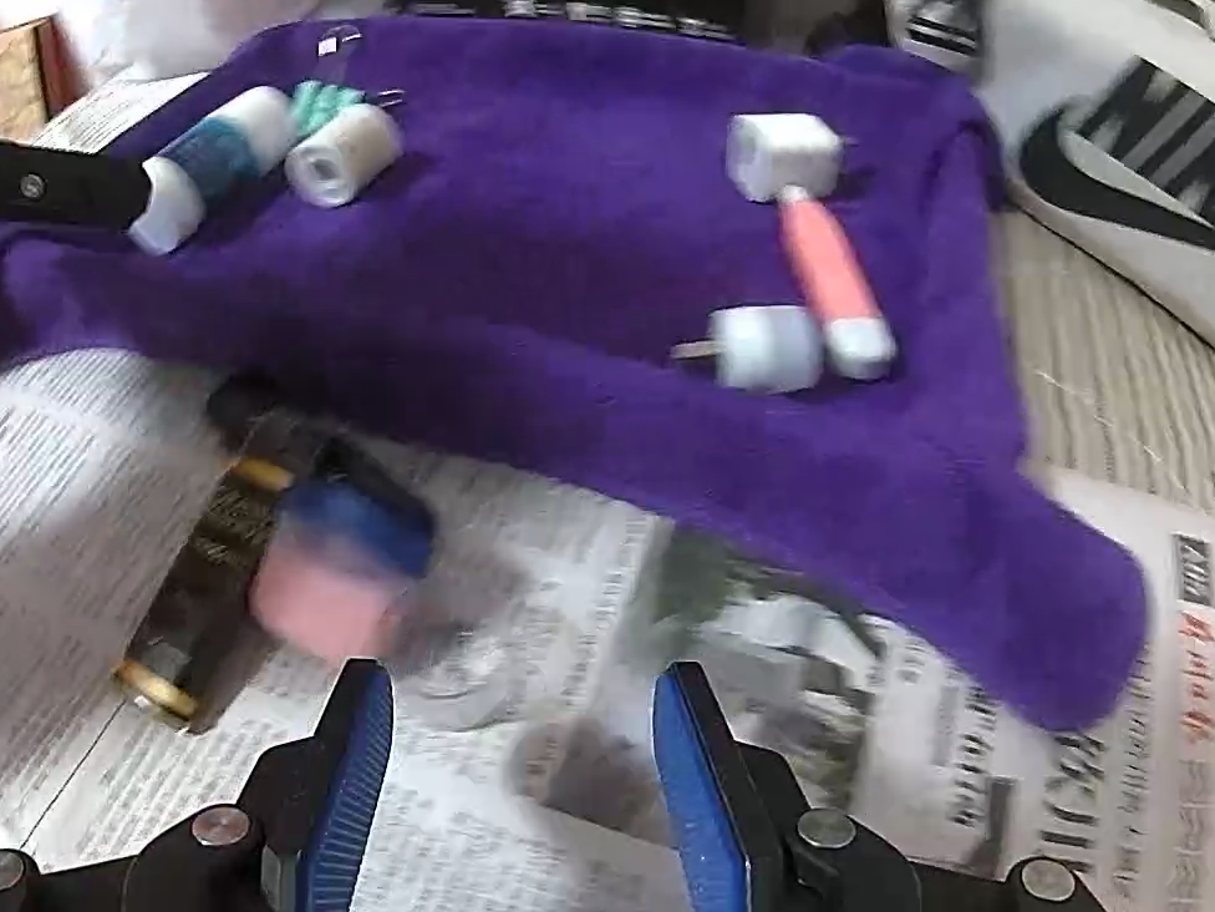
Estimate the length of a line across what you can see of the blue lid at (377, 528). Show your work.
True size: about 3.3 cm
Edges: (290, 488), (430, 553)
Size in the image = sqrt((430 - 290)^2 + (553 - 488)^2) = 154 px
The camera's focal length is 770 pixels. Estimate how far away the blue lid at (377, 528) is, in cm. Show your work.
Depth = focal length * true size / size in the image = 770 * 3.3 / 154 = 16.5 cm
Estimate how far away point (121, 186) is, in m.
0.162
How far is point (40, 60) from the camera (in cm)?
59.8
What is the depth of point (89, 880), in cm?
7.0
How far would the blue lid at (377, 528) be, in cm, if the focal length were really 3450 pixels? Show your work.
Depth = focal length * true size / size in the image = 3450 * 3.3 / 154 = 73.9 cm
